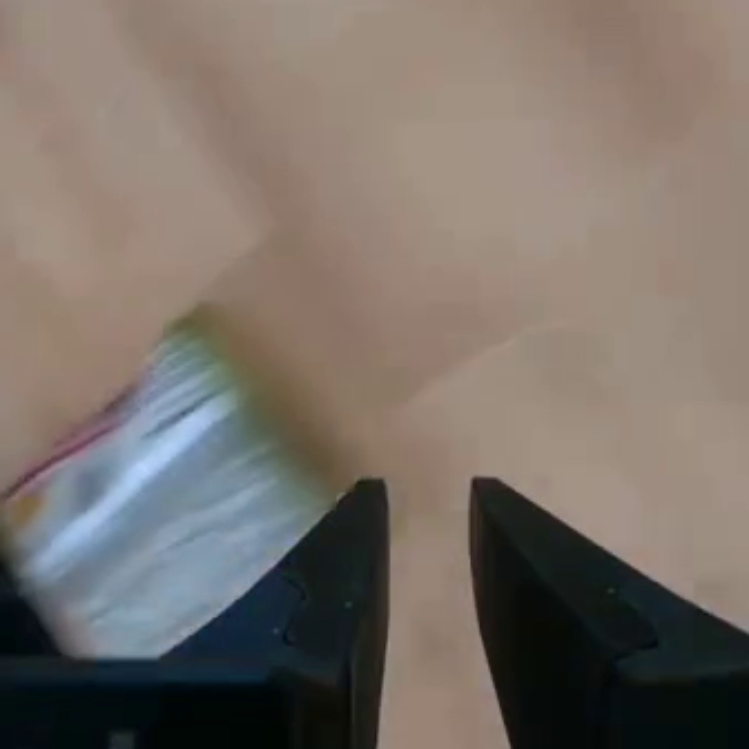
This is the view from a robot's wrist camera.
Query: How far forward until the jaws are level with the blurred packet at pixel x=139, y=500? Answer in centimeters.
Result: 11.5 cm
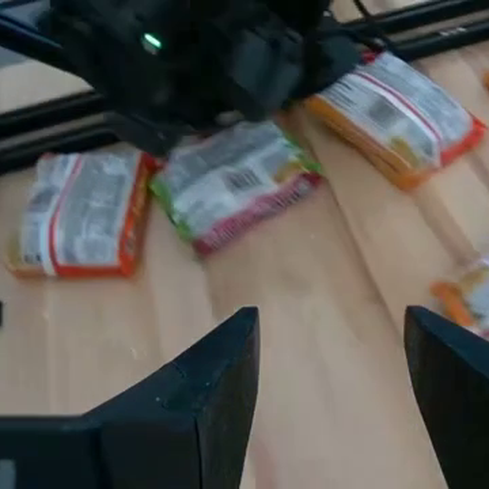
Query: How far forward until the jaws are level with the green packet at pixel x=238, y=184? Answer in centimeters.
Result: 28.6 cm
